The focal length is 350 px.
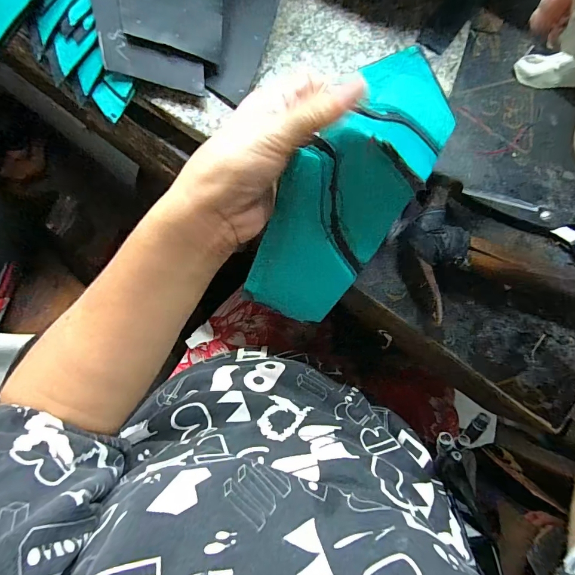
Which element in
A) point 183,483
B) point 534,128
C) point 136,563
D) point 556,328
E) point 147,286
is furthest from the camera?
point 534,128

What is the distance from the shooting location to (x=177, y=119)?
27.8 cm

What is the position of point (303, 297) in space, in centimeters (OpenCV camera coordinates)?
(1.2, 0.8, 28.2)

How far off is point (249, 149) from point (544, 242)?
0.273 meters

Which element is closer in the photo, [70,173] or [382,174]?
[382,174]

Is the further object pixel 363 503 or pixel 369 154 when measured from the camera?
pixel 363 503

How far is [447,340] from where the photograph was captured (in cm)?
29.0

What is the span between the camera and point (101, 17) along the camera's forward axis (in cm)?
25.7

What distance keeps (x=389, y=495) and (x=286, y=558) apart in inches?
4.38

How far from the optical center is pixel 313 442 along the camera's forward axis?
11.57 inches

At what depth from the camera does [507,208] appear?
1.003ft

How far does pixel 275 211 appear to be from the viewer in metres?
0.257

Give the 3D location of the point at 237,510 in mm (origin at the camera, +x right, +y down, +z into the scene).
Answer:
(-28, 126, 201)

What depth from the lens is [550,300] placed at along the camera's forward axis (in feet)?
0.955

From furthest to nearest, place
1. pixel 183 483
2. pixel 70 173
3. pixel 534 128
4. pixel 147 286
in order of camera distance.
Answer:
pixel 70 173 → pixel 534 128 → pixel 147 286 → pixel 183 483

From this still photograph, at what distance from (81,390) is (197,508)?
11.0 cm

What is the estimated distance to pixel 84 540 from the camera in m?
0.184

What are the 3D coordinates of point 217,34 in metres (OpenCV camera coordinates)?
(-0.053, -0.192, 0.269)

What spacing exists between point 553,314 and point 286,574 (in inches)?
10.89

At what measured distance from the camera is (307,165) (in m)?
0.226

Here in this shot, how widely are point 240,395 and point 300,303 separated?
0.114 m

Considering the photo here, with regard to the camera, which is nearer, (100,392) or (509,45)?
(100,392)

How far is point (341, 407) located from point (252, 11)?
1.125 feet
